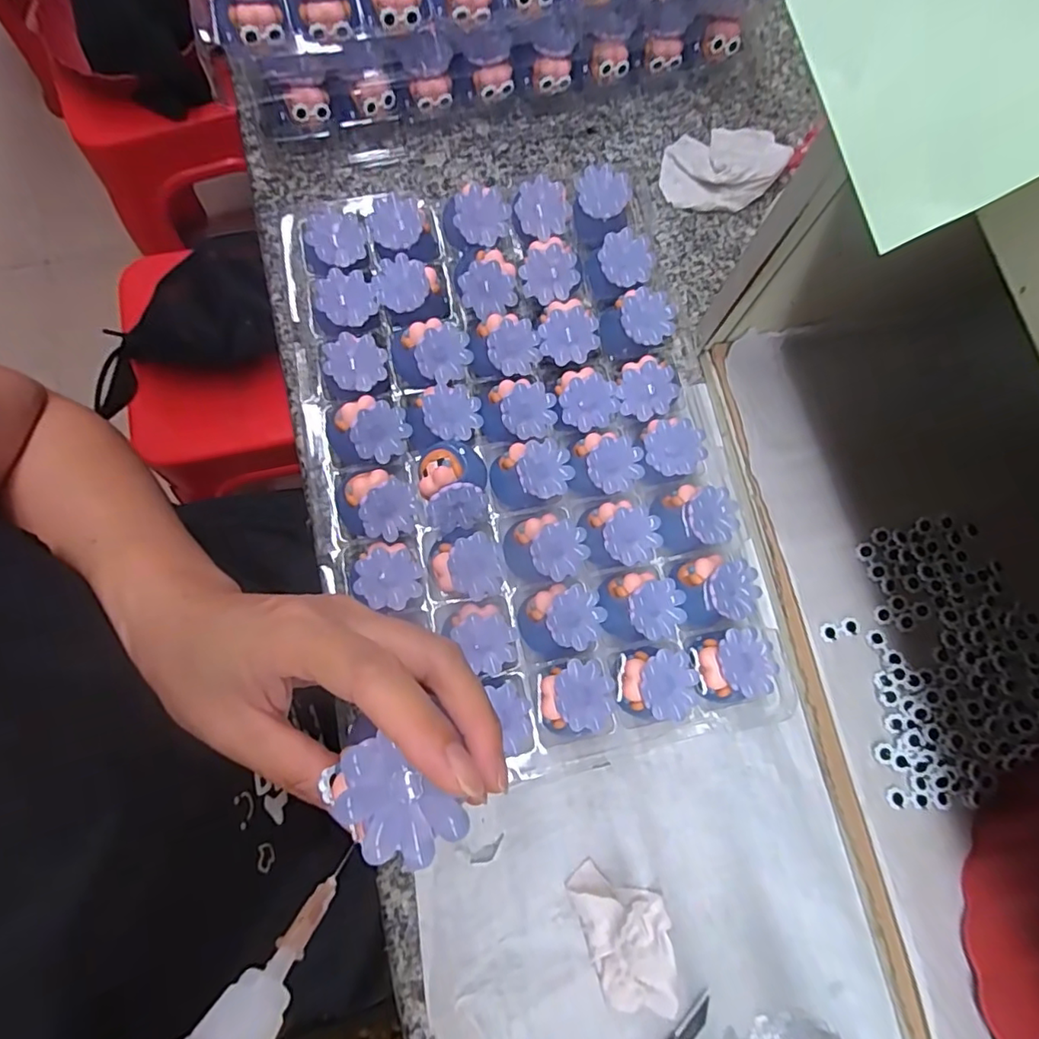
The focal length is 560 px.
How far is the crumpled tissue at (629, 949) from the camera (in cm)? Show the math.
Opposite edges: (590, 858), (642, 1008)
True size ~ 8.8 cm
Size in the image = sqrt((642 - 590)**2 + (1008 - 858)**2) = 159 px
Distance = focal length * true size / size in the image = 560 * 8.8 / 159 = 31.0 cm
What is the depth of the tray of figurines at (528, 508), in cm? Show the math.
Opposite edges: (379, 193), (533, 779)
True size ~ 38.7 cm
Size in the image = sqrt((533 - 379)**2 + (779 - 193)**2) = 606 px
Distance = focal length * true size / size in the image = 560 * 38.7 / 606 = 35.8 cm
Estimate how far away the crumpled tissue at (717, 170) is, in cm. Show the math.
Opposite edges: (660, 165), (788, 165)
True size ~ 10.0 cm
Size in the image = 788 - 660 = 128 px
Distance = focal length * true size / size in the image = 560 * 10.0 / 128 = 43.8 cm
